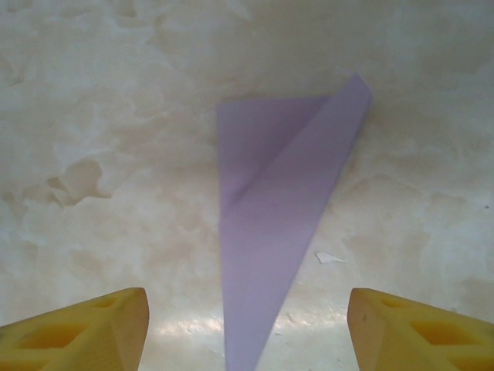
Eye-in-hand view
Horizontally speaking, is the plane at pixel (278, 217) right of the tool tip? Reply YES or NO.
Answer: YES
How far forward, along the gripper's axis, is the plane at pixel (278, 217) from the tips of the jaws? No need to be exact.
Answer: The plane at pixel (278, 217) is 8 cm ahead.
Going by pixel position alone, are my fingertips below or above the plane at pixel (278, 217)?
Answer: The fingertips appear below the plane at pixel (278, 217) in the 2D image.
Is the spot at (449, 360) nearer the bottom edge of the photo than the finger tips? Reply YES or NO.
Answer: YES.
